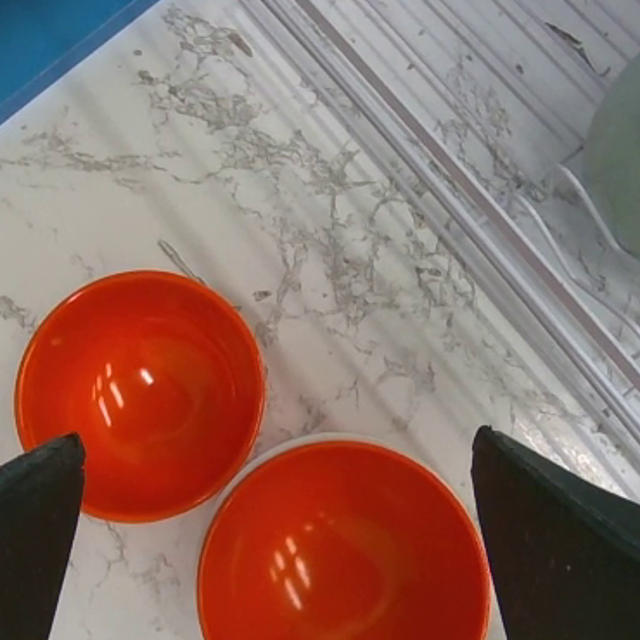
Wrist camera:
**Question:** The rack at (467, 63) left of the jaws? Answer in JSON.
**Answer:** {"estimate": false}

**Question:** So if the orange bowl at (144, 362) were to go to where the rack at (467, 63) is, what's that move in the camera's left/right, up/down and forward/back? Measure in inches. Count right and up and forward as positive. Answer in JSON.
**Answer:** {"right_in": 6.7, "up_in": 6.6, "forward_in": 1.8}

